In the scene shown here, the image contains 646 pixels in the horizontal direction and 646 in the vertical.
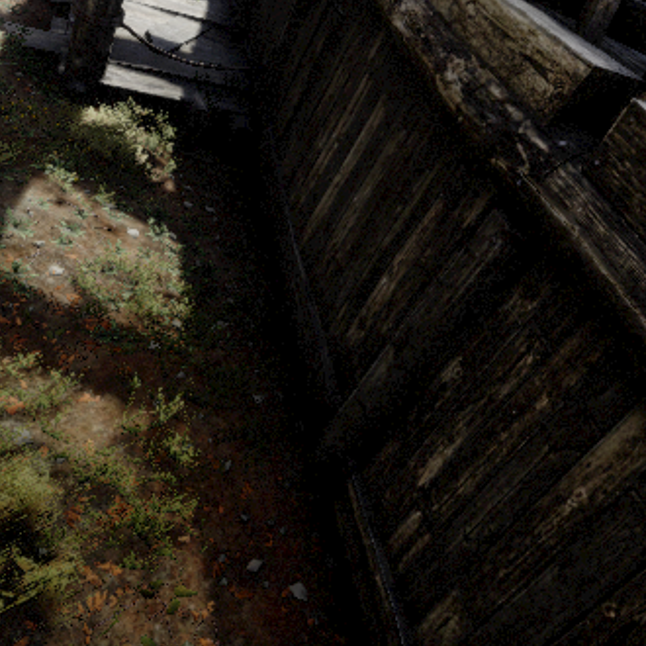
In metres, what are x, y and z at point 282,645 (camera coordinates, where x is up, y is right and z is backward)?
(-1.82, -0.20, -3.92)

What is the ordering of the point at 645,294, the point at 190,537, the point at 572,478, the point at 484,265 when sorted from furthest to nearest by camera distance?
the point at 190,537, the point at 484,265, the point at 572,478, the point at 645,294

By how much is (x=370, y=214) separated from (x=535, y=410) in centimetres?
227

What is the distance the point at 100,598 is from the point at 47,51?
619cm

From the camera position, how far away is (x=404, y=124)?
4592 millimetres

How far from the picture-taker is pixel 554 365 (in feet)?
9.78

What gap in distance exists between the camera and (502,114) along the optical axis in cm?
344

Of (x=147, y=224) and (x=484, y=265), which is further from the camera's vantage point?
(x=147, y=224)

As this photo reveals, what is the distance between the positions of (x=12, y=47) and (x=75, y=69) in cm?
72

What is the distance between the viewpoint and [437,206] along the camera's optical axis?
13.3ft

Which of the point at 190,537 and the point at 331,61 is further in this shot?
the point at 331,61

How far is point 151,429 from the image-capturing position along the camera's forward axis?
14.7ft

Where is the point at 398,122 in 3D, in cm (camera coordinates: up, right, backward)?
(157, 60, -467)

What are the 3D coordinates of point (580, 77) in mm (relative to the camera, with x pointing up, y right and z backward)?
(1277, 1340, -3011)

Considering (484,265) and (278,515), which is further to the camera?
(278,515)

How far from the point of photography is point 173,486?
427 centimetres

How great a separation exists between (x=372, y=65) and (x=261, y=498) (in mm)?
3587

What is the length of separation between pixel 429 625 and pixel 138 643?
5.04ft

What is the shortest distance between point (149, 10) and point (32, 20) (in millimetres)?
1777

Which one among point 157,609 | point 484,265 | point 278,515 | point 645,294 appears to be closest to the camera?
point 645,294

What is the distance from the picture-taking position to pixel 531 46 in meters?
3.36

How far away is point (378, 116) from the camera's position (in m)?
4.97

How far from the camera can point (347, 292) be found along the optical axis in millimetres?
4977
